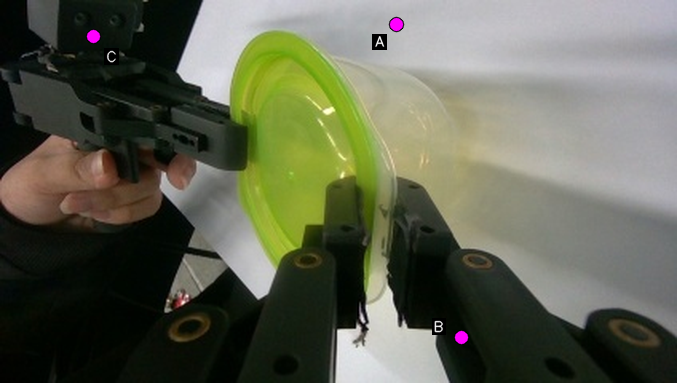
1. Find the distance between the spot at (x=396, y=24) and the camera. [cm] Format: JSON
{"estimate_cm": 21.3}
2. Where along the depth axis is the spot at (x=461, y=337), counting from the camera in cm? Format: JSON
{"estimate_cm": 6.0}
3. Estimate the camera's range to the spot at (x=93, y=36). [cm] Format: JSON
{"estimate_cm": 20.0}
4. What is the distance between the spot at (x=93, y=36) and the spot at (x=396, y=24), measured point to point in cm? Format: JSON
{"estimate_cm": 17.9}
